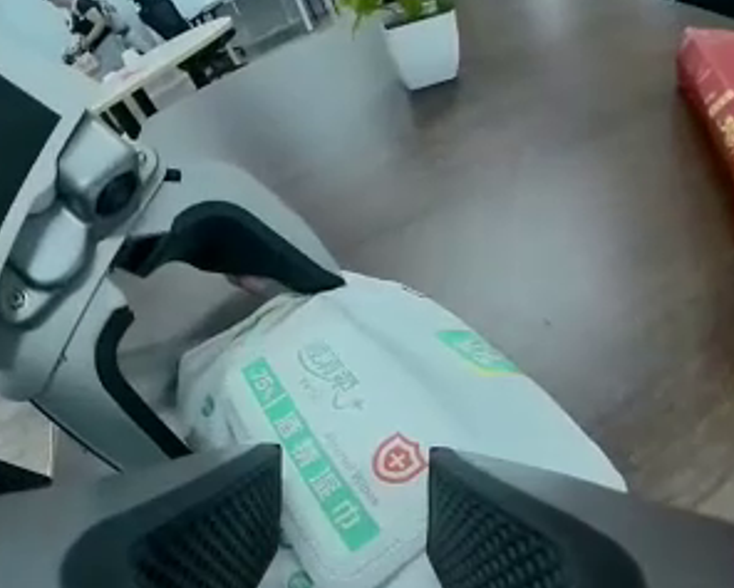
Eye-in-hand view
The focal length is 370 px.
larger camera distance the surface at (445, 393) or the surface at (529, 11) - The surface at (529, 11).
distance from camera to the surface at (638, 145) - 216 millimeters.
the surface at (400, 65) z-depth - 331 millimeters.
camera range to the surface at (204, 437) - 150 millimeters.
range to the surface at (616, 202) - 196 millimeters.
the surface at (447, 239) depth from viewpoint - 219 millimeters.
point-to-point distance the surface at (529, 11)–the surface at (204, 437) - 611 millimeters.
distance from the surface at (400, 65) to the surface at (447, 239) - 222 millimeters.
